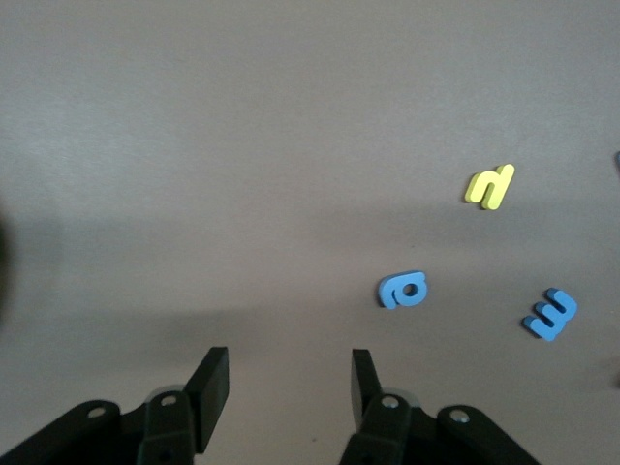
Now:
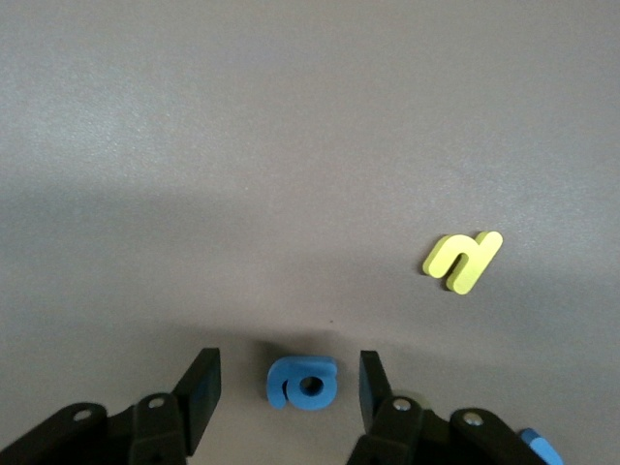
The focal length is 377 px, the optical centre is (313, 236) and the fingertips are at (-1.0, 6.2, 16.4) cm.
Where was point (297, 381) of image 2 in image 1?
[401, 289]
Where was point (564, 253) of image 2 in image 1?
[554, 168]
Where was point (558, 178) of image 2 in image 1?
[542, 120]
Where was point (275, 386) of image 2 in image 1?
[387, 295]
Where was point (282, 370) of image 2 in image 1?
[389, 283]
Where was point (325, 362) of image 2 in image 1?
[416, 273]
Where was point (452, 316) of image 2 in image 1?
[491, 227]
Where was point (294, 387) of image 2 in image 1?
[400, 292]
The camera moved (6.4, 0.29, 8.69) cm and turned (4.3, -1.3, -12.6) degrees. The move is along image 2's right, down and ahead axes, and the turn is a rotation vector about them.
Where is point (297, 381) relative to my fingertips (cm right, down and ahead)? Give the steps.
In image 1: (401, 289)
Lens distortion: small
With the camera's turn undone = (401, 289) rotated by (-4.3, 1.3, 12.6) degrees = (394, 338)
Shift in x = 394 - 297 = 97 px
Pixels from centre = 394 - 313 = 81 px
Depth = (focal length * move right - pixels from centre * move ahead) / shift = (377 * 6.4 - 81 * 8.69) / 97 = (2412.8 - 703.89) / 97 = 1708.91 / 97 = 17.6 cm
Right of the camera = (x - centre x) * depth / focal length = (297 - 313) * 17.6 / 377 = -0.7 cm
Down from the camera = (y - centre y) * depth / focal length = (381 - 236) * 17.6 / 377 = 6.8 cm
From the fingertips = (right, down, depth) - fingertips = (-0.7, 6.8, 17.6) - (-1.0, 6.2, 16.4) = (0.3, 0.6, 1.2) cm
Between the fingers? maybe
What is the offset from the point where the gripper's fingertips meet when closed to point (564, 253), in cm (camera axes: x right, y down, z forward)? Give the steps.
In image 1: (554, 168)
Lens distortion: small
With the camera's turn undone = (554, 168) rotated by (-4.3, 1.3, 12.6) degrees = (571, 251)
Shift in x = 571 - 564 = 7 px, too small to triangulate
Depth ≈ 18.3 cm
Right of the camera = (x - centre x) * depth / focal length = (564 - 313) * 18.3 / 377 = 12.2 cm
Down from the camera = (y - centre y) * depth / focal length = (253 - 236) * 18.3 / 377 = 0.8 cm
From the fingertips = (right, down, depth) - fingertips = (12.2, 0.8, 18.3) - (-1.0, 6.2, 16.4) = (13.2, -5.4, 1.9) cm
Between the fingers? no
